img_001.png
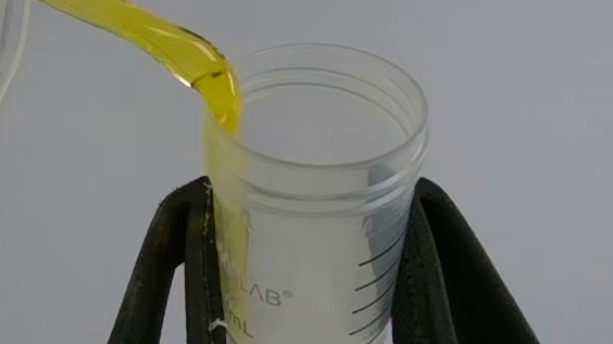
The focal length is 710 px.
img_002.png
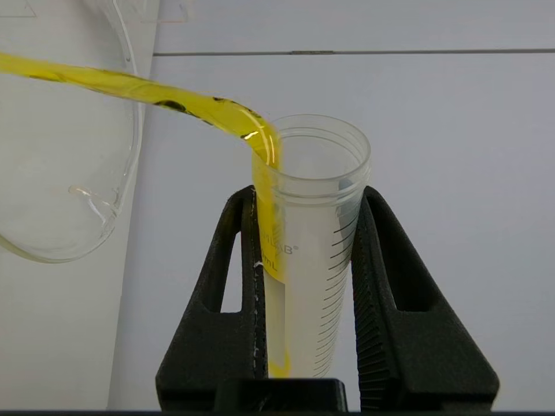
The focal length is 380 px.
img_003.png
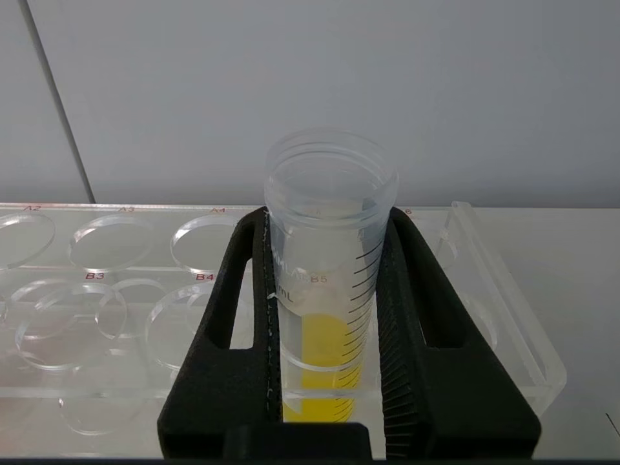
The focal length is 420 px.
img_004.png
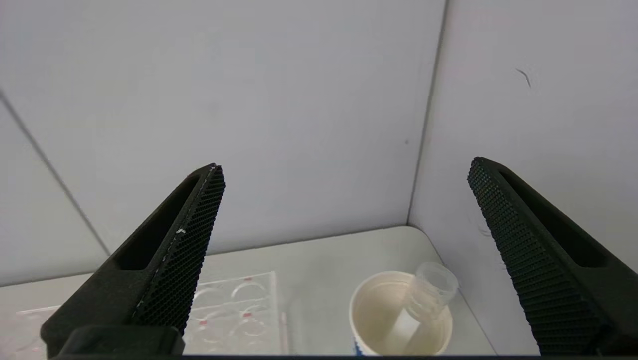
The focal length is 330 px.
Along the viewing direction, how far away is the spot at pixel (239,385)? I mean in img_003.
around 8.3 centimetres
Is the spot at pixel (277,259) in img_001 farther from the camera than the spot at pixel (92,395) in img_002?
no
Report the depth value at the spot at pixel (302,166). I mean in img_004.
around 37.6 centimetres
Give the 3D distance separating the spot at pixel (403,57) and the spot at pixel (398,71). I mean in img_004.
around 1.4 centimetres
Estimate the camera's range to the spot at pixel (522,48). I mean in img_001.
around 39.9 centimetres
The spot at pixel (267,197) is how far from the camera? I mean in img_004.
around 39.5 centimetres
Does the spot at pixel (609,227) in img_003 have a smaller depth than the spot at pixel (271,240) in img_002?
no
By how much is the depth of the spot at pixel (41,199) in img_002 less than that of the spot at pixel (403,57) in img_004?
9.2 centimetres
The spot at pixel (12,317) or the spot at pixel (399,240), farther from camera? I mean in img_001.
the spot at pixel (12,317)
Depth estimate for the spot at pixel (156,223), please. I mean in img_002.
around 36.9 centimetres
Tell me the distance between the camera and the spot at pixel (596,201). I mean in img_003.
around 32.5 centimetres
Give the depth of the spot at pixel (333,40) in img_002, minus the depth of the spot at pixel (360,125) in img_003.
13.7 centimetres
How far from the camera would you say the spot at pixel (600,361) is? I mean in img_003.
around 20.4 centimetres
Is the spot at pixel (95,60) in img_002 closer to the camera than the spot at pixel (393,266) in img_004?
yes
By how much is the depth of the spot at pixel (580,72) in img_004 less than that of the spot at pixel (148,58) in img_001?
19.0 centimetres
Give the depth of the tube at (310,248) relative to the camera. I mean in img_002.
around 15.2 centimetres
